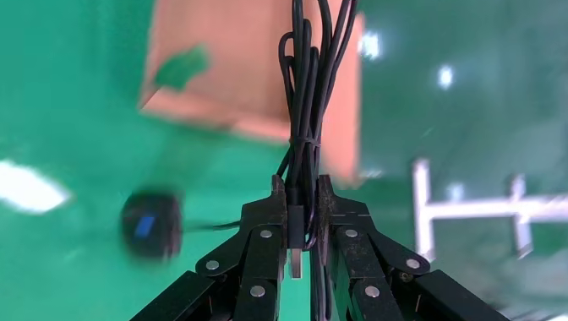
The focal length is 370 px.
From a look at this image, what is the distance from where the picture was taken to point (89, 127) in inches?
13.73

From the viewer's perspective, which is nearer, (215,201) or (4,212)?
(4,212)

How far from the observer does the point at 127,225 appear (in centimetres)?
35.5

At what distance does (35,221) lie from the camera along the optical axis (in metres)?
0.31

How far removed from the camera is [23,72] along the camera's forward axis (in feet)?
1.07

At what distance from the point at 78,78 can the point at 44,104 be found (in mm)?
40

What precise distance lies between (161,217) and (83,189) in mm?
78

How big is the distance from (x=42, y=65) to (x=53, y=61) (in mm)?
10

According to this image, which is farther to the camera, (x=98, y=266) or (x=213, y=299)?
(x=98, y=266)

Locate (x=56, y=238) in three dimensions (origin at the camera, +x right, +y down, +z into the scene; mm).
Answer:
(-205, 70, 322)

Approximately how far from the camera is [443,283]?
0.303ft

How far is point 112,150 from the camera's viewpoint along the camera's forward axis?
357mm

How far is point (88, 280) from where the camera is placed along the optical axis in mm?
331

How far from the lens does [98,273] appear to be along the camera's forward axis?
0.34 meters

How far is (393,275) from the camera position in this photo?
100 mm

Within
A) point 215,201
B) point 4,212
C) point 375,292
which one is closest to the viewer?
point 375,292

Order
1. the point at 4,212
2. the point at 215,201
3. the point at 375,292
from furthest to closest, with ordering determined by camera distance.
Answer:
the point at 215,201 > the point at 4,212 > the point at 375,292

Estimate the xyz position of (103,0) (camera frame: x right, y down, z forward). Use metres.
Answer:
(-0.182, -0.161, 0.375)

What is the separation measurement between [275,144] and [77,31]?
0.798ft

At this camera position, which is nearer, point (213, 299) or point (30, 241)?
point (213, 299)

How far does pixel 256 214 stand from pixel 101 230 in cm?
27.8

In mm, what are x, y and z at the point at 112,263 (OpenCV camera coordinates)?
(-165, 99, 345)

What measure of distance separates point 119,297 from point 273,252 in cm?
30.8
